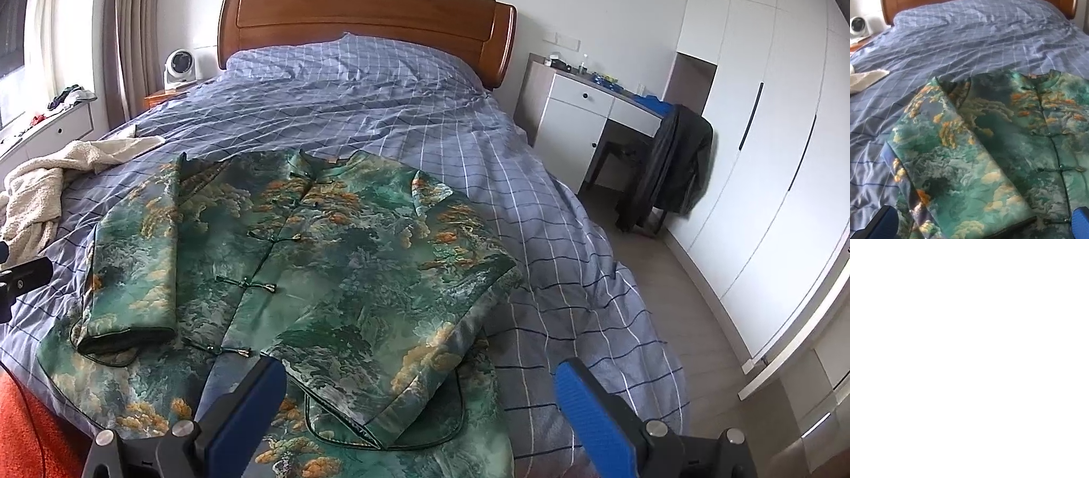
distance the spot at pixel (964,2) to the small fan at (856,27): 113.1 cm.
the small fan at (856,27) range from camera: 175.8 cm.
distance between the spot at pixel (1081,99) and the bed at (972,41): 66.1 cm.
